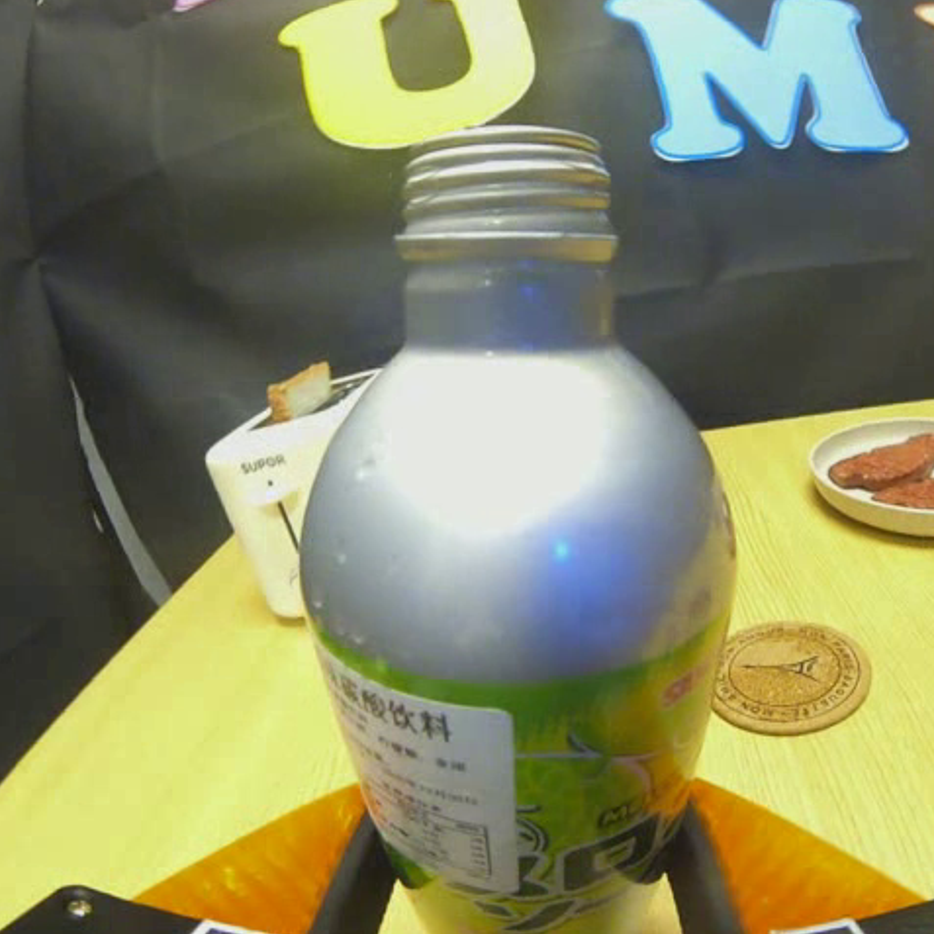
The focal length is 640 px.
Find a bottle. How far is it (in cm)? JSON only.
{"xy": [512, 533], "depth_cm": 7.1}
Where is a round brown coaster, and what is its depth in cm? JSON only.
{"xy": [792, 666], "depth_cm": 31.5}
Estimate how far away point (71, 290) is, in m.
0.637
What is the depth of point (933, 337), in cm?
67.1
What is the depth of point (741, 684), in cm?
31.3
